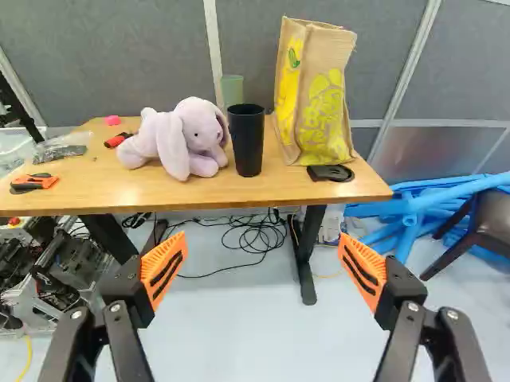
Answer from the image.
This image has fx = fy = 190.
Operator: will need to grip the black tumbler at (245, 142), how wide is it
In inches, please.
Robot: 2.9 in
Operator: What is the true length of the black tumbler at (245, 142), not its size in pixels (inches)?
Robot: 7.1 in
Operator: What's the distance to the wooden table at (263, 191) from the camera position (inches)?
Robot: 18.5 in
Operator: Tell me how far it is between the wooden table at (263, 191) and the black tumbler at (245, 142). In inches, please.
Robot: 4.9 in
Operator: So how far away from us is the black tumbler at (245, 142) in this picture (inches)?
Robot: 17.5 in
